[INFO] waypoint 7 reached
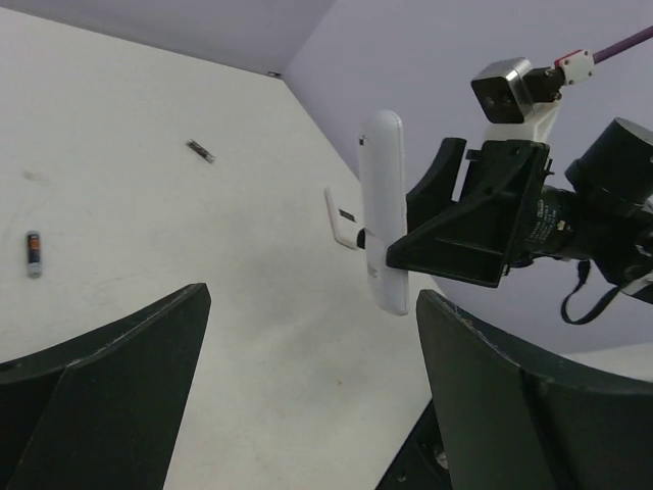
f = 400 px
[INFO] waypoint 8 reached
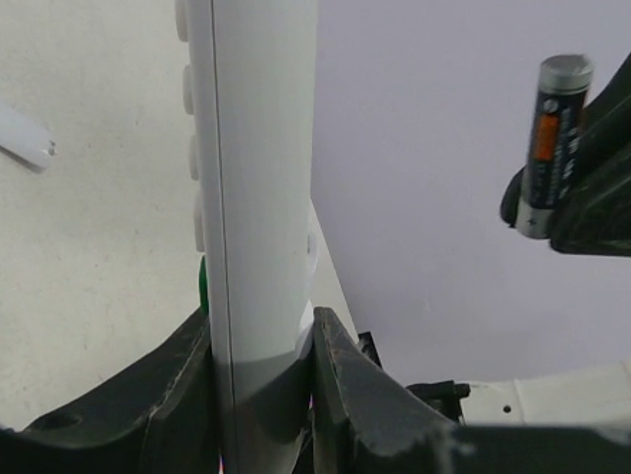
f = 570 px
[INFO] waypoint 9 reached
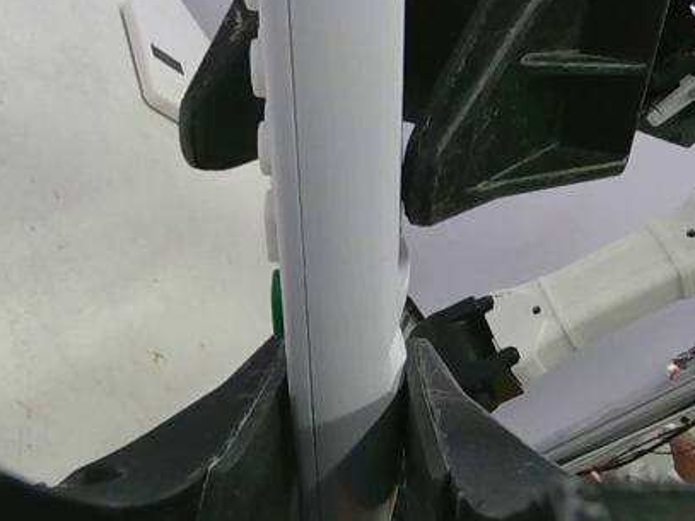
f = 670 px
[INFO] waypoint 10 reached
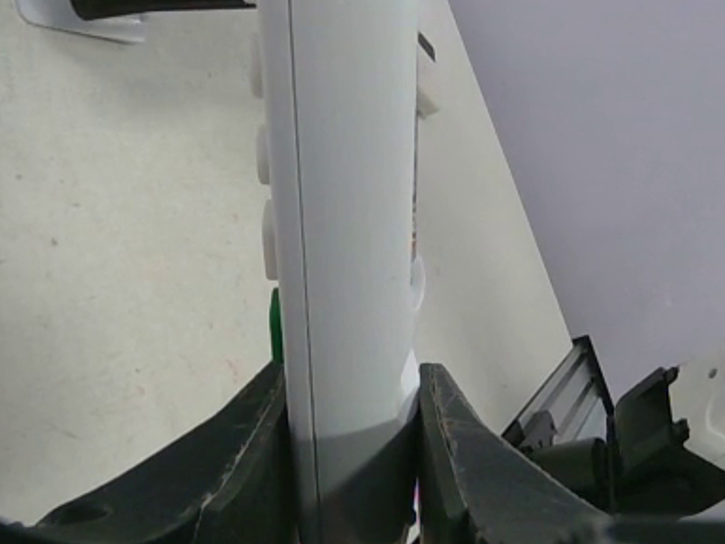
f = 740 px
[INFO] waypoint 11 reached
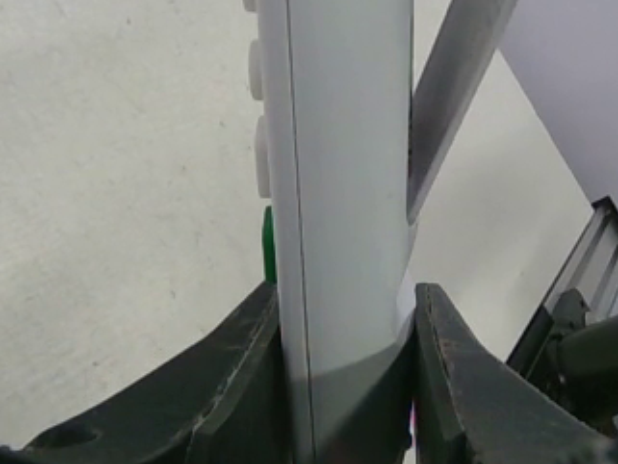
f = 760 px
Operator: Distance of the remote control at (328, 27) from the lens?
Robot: 3.3 inches
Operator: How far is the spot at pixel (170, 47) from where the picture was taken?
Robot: 14.6 inches
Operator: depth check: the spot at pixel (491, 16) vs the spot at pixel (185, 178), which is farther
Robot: the spot at pixel (185, 178)
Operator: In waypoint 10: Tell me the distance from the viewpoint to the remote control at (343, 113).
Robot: 3.3 inches
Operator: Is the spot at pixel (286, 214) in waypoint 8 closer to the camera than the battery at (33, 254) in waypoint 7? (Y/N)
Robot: Y
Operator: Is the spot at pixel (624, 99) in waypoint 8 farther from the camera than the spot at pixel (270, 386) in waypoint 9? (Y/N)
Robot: Y
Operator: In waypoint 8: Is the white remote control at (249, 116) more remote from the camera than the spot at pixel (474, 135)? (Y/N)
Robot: N
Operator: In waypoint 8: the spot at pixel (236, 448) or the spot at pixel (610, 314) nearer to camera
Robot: the spot at pixel (236, 448)
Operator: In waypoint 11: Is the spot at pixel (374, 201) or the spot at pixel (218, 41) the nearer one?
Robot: the spot at pixel (374, 201)
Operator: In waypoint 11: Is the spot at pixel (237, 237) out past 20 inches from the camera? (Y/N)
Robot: N
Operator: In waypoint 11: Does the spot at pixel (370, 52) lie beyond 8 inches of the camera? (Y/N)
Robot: N
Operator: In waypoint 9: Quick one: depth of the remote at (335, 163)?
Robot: 3.4 inches
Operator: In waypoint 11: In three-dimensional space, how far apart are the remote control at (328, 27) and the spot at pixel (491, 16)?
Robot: 1.1 inches
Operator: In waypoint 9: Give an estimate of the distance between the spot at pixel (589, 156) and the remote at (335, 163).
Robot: 3.6 inches
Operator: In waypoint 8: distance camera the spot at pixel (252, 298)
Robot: 3.9 inches
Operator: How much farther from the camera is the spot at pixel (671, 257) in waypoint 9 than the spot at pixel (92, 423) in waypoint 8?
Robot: 15.4 inches
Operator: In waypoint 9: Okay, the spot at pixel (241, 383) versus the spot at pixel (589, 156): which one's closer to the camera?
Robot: the spot at pixel (241, 383)
